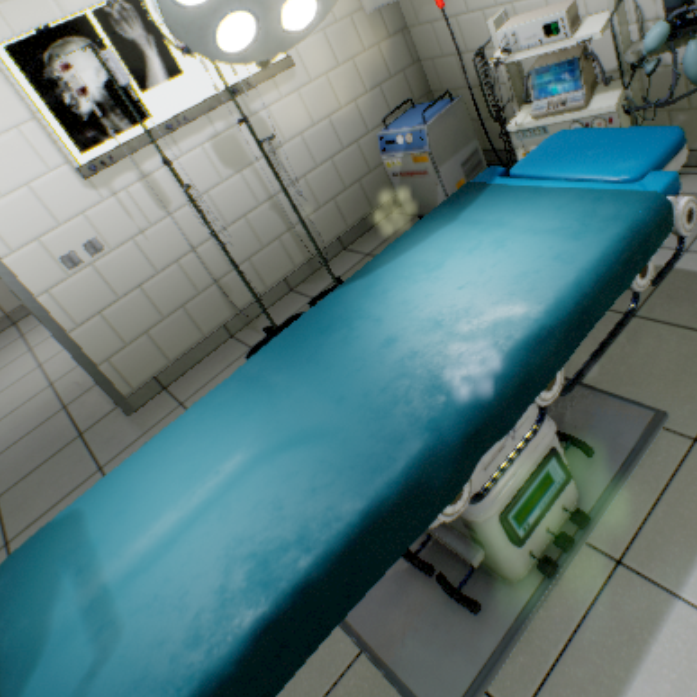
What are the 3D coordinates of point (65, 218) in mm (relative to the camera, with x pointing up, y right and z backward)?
(711, -1465, -3222)

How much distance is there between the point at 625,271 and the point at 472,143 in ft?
8.53

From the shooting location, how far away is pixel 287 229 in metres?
3.92

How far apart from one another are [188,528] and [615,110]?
2450 mm

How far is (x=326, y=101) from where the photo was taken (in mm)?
3810

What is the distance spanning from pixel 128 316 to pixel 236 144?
3.95ft

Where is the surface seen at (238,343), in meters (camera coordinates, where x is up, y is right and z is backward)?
(0.06, -0.67, -3.80)

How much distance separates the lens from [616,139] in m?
1.75

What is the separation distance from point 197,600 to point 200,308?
2.80 m

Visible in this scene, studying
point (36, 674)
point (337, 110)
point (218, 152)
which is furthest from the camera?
point (337, 110)

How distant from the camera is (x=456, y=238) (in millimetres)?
1711

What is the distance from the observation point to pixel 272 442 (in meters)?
1.39

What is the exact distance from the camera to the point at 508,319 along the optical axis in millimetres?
1313

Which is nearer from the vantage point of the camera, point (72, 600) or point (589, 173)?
point (72, 600)

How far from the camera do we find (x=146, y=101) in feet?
10.4

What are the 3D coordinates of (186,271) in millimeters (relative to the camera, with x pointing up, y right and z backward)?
(496, -956, -3641)

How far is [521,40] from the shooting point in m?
2.49

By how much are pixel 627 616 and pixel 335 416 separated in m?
1.01

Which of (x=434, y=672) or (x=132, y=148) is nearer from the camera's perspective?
(x=434, y=672)

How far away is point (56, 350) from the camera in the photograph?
5098 millimetres

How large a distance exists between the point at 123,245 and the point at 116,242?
4 cm

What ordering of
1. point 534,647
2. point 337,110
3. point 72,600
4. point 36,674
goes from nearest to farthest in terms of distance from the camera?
point 36,674 → point 72,600 → point 534,647 → point 337,110

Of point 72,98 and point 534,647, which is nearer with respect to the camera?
point 534,647
